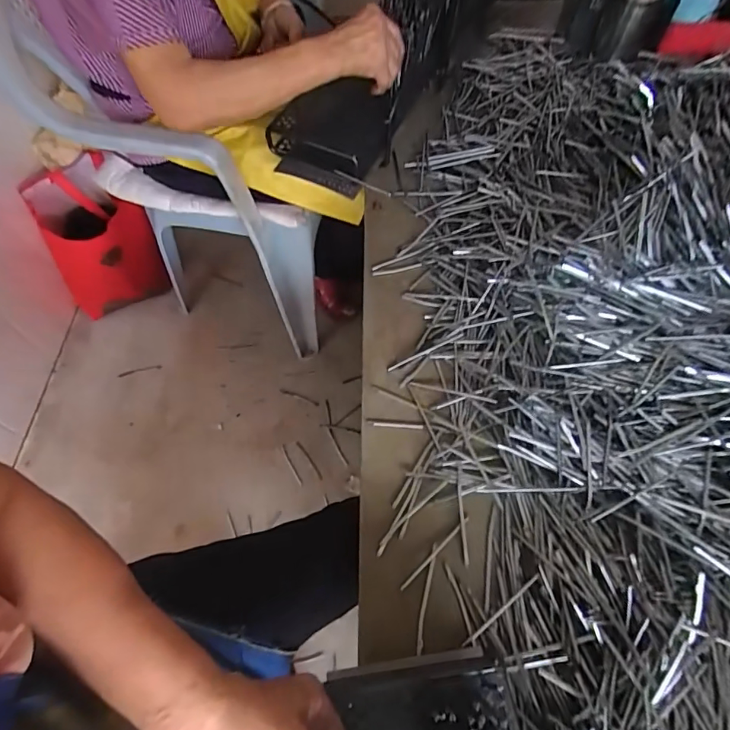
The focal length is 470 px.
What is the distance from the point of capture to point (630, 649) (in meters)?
0.40

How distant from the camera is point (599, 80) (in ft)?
2.64

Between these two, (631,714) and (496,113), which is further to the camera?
(496,113)

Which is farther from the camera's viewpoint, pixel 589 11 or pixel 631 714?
pixel 589 11

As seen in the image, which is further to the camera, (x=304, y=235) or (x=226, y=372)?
(x=226, y=372)

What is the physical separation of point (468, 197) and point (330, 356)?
57.6cm

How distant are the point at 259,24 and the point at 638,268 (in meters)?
0.66

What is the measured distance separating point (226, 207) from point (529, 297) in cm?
53.9

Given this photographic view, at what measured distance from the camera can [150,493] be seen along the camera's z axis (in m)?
1.03

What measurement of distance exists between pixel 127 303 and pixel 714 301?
1181 mm

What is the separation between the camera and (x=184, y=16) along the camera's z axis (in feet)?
2.33

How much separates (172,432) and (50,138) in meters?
0.68

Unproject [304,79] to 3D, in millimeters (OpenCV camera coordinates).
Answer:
(-79, -371, 619)

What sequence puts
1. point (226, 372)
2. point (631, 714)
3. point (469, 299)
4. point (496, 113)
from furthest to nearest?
point (226, 372) → point (496, 113) → point (469, 299) → point (631, 714)

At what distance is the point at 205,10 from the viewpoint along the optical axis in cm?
70.7

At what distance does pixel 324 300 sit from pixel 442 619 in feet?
2.78

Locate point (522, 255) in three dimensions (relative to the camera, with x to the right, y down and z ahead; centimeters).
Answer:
(19.7, -13.7, 59.6)

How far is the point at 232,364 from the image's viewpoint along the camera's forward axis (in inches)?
45.91

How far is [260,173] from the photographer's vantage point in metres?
0.78

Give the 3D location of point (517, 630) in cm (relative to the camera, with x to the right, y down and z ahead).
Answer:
(14.4, 25.1, 44.4)

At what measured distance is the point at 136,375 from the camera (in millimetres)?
1138

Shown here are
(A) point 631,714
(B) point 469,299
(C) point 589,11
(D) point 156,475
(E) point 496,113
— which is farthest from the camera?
(D) point 156,475

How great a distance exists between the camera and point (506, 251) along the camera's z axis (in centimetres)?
60.9
